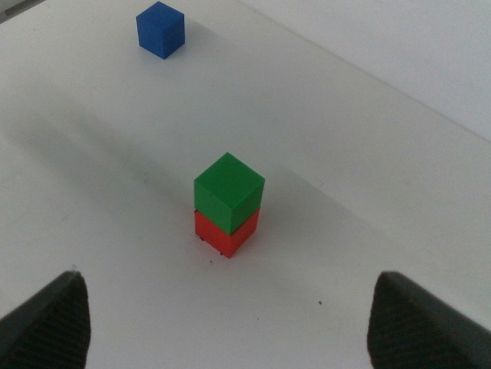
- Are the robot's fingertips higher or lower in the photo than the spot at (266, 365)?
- Higher.
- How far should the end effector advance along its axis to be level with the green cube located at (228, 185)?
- 30.4 centimeters.
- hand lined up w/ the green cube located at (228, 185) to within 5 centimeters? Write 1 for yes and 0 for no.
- 0
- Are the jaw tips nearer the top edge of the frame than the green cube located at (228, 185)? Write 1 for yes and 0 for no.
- 0.
